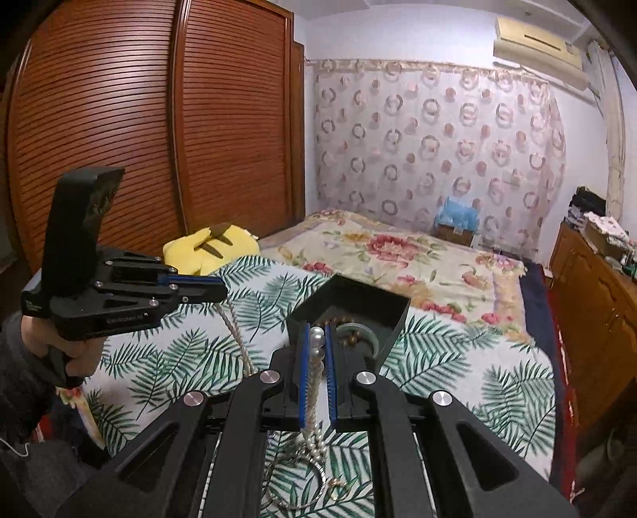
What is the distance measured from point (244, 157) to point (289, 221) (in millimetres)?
552

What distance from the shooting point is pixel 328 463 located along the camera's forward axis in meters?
0.190

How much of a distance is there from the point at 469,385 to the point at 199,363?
0.372 meters

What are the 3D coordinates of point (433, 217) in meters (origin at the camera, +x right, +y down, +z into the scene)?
(1.015, -0.445, 1.942)

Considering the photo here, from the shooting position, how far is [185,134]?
2.482 feet

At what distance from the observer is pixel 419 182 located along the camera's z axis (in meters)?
1.876

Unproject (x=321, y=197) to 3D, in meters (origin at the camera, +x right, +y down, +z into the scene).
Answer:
(0.046, -0.725, 2.443)

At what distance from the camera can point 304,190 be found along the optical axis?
2.373m

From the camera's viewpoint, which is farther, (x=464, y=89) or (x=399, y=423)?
(x=464, y=89)

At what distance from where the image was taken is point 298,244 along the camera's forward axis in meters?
1.179

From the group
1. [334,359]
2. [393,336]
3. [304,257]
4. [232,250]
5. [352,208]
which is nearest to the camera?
[334,359]

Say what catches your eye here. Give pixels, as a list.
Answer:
- smooth pale green bangle [364,331]
- thin metal ring [295,482]

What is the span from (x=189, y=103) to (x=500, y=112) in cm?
208.0

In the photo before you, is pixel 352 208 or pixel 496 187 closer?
pixel 496 187

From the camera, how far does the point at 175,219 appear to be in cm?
89.1

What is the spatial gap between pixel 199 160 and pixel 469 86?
2.001 meters

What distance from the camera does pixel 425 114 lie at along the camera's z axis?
157.1cm

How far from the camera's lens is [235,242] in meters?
0.814
